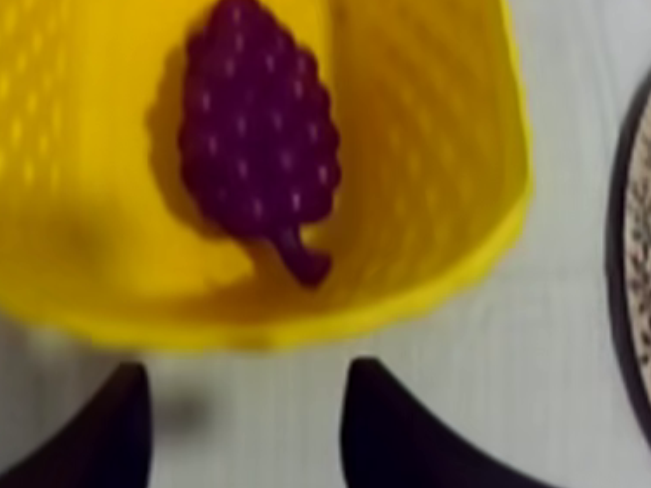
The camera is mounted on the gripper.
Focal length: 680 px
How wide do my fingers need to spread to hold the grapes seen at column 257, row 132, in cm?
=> 6.9 centimeters
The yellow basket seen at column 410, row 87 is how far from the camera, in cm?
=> 27.5 centimeters
